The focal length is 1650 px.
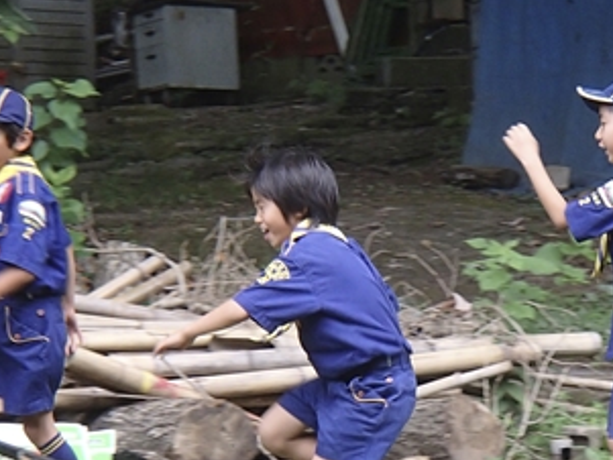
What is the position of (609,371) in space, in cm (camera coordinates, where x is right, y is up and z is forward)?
(159, -74, 856)

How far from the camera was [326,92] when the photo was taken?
710 inches

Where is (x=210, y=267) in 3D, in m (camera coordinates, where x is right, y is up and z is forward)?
(-0.53, -0.21, 9.15)

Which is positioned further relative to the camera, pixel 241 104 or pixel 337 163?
pixel 241 104

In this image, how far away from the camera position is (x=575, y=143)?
45.5 ft

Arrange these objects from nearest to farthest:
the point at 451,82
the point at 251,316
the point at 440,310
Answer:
the point at 251,316 < the point at 440,310 < the point at 451,82

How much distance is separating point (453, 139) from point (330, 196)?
419 inches

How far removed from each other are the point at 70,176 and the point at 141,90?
34.2ft

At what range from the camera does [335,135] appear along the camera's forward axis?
1628cm

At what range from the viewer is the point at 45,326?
5850 mm

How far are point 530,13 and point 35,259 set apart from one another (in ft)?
30.9

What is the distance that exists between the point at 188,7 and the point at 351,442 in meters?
14.1

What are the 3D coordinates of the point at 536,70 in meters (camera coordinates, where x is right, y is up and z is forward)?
(2.00, 1.39, 14.32)

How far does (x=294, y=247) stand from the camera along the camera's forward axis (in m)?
5.26

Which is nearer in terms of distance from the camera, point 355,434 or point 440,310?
point 355,434

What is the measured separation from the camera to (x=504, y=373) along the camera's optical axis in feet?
24.3

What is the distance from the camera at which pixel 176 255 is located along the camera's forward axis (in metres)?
11.5

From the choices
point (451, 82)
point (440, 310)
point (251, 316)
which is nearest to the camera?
point (251, 316)

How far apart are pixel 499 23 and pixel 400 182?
67.6 inches

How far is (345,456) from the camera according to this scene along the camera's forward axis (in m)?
5.26

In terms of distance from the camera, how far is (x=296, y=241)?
529 centimetres

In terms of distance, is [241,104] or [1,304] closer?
[1,304]

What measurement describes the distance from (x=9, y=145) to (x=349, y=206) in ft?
24.3
